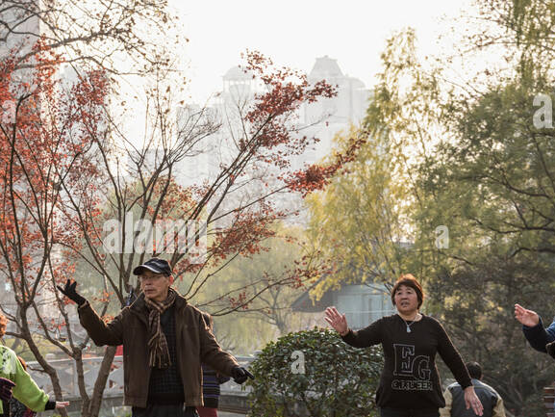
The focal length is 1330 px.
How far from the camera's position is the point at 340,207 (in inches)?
2000

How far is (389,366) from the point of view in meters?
10.7

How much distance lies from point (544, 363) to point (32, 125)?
2101 cm

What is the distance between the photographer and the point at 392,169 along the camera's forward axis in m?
50.2

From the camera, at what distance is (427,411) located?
35.3 ft

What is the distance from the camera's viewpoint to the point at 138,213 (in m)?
17.4

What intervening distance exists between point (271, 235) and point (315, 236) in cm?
3525

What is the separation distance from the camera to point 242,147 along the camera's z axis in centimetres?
1594

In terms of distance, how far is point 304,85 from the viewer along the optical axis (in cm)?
1632

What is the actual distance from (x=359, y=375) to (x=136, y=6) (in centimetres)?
772

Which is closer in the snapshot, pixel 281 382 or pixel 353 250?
pixel 281 382

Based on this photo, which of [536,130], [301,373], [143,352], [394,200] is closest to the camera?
[143,352]

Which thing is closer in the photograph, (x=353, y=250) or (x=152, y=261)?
(x=152, y=261)

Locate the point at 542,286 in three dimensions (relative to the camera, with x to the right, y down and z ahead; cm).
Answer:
(679, 203, 3500)

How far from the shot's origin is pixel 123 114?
720 inches

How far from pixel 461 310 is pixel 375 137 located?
585 inches

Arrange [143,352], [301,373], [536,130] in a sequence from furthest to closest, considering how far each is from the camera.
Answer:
[536,130]
[301,373]
[143,352]

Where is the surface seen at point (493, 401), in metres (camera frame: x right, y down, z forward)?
(2.65, 2.37, 16.55)

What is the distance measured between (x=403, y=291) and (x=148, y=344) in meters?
2.64

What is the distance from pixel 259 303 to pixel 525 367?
131ft

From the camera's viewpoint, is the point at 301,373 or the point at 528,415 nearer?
the point at 301,373

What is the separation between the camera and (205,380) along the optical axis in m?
12.7

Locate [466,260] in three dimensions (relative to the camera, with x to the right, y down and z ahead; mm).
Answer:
(5060, 1415, 36441)
